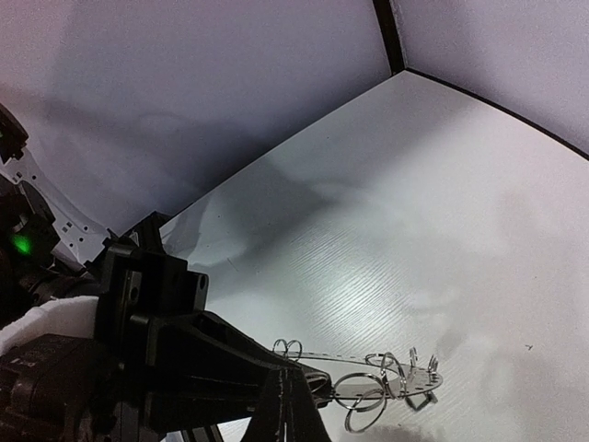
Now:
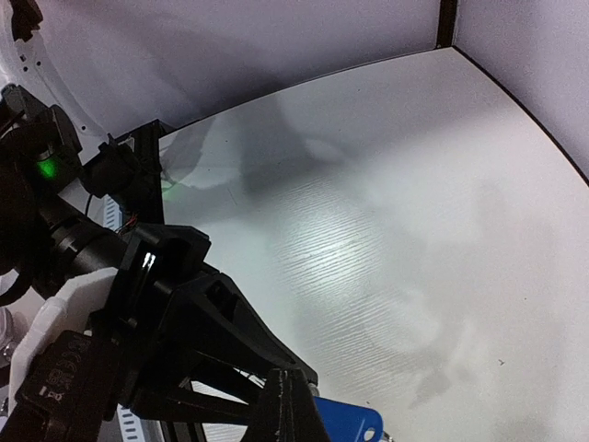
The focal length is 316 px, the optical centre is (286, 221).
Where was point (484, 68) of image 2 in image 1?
[441, 78]
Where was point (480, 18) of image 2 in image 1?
[422, 33]
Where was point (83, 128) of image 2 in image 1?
[85, 228]
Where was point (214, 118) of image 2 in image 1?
[207, 197]
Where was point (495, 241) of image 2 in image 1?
[491, 233]
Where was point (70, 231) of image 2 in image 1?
moved
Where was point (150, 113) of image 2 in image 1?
[147, 206]
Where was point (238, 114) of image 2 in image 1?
[226, 189]
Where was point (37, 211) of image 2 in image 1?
moved
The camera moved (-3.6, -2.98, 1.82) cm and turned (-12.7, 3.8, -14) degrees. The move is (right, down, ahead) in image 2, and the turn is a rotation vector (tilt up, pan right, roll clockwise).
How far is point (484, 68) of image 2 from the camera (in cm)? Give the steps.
In image 1: (441, 78)
Lens distortion: too large to triangulate
Estimated depth ≈ 56.8 cm
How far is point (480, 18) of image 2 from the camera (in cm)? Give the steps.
In image 1: (422, 33)
Lens distortion: too large to triangulate
Estimated depth ≈ 49.9 cm
